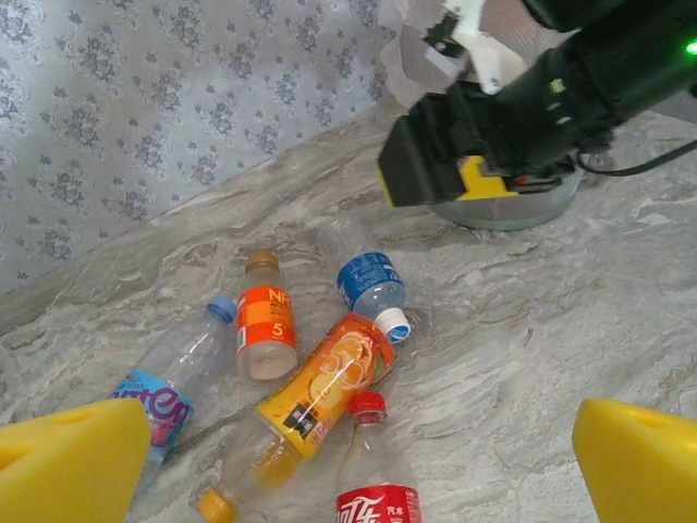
[request] Seen through the front of a slide of this image, which side holds the blue-labelled bottle at x=172, y=376, left or right?
[reply] left
[request] If a sheet slid horizontally across the camera's lens and covered the orange-and-yellow label at x=354, y=354 before the blue-labelled bottle at x=172, y=376, which side did it come in from, right or left?
[reply] right
[request] In a NumPy image array indexed as img[row, col] with row 0 at the top, is the row index of the red label at x=383, y=503 larger than that of the orange-and-yellow label at x=354, y=354?
[reply] yes
